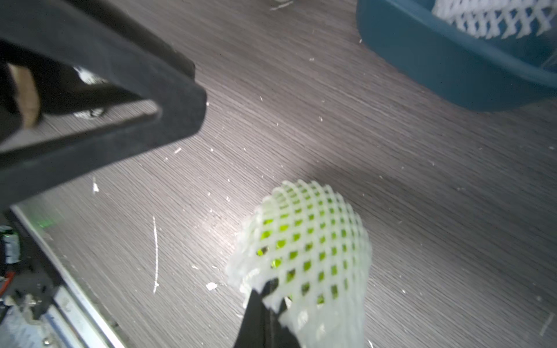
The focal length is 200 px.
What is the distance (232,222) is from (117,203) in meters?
0.157

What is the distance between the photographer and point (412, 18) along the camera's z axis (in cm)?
10.1

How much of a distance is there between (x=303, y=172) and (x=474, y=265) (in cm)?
14.0

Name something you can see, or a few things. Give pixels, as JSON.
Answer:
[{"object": "foam net", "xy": [310, 240]}]

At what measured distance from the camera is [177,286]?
211 mm

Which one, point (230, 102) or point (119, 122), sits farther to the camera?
point (230, 102)

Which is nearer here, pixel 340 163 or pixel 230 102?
pixel 340 163

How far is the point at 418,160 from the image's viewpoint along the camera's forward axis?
0.154m

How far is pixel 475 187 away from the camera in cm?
14.3

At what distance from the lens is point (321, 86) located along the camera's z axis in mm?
176

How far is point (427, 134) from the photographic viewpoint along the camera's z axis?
0.153m

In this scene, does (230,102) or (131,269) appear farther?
(131,269)

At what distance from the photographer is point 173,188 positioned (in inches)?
8.55

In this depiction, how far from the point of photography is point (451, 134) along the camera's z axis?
0.487ft

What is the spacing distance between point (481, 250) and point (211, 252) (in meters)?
0.223

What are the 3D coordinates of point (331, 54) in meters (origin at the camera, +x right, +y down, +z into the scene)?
(0.056, -0.101, 0.175)

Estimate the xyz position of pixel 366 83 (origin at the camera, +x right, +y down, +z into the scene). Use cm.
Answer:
(8.3, -7.3, 16.6)
